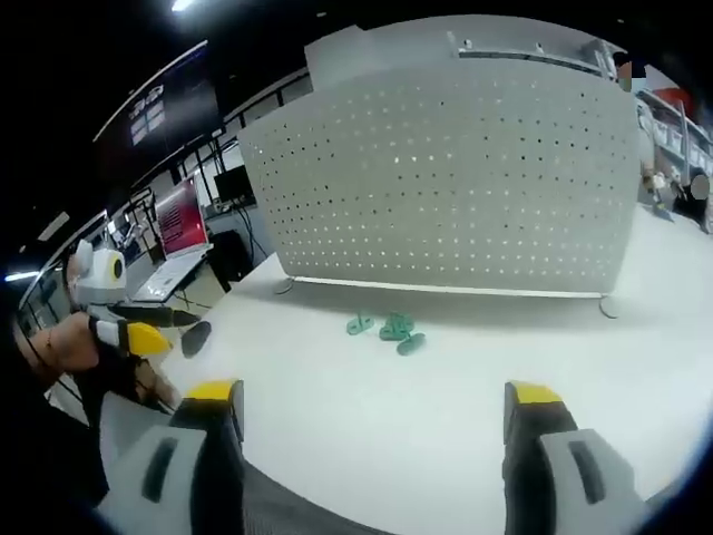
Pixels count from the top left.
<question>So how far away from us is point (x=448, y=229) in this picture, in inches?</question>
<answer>13.5 inches.</answer>
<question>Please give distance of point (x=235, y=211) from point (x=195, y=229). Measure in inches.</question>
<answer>80.4 inches.</answer>
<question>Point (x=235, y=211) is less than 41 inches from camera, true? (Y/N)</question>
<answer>N.</answer>
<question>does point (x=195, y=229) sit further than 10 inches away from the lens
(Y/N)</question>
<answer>Y.</answer>
